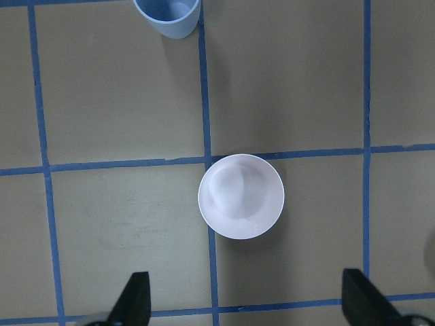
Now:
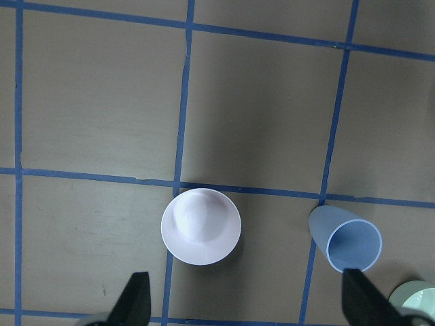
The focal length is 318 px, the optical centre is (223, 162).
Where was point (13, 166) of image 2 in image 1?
[40, 164]
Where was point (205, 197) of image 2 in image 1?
[240, 168]
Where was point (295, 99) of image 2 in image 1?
[319, 50]
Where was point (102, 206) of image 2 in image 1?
[135, 194]
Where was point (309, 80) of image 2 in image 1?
[331, 27]
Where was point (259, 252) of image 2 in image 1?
[307, 222]
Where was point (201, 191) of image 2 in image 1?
[235, 161]
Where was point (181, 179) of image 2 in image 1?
[212, 153]
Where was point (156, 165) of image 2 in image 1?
[184, 142]
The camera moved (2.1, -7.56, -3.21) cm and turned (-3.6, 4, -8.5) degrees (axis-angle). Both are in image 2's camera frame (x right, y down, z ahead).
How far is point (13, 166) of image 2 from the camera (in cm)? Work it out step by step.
Same point in image 1: (40, 164)
Lens distortion: small
Corrected for the turn = (40, 164) rotated by (3.6, -4, 8.5) degrees = (12, 114)
Shift in y = 114 - 166 = -52 px
Pixels from centre = 114 - 162 = -48 px
Depth = (focal length · move down - pixels from centre · move ahead) / shift = (318 · (-7.56) - (-48) · (-3.21)) / (-52) = (-2404.08 - 154.08) / (-52) = -2558.16 / (-52) = 49.2 cm
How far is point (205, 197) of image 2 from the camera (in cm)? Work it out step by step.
Same point in image 1: (240, 168)
Lens distortion: small
Corrected for the turn = (240, 168) rotated by (3.6, -4, 8.5) degrees = (218, 149)
Shift in y = 149 - 197 = -48 px
Pixels from centre = 149 - 162 = -13 px
Depth = (focal length · move down - pixels from centre · move ahead) / shift = (318 · (-7.56) - (-13) · (-3.21)) / (-48) = (-2404.08 - 41.73) / (-48) = -2445.81 / (-48) = 51.0 cm
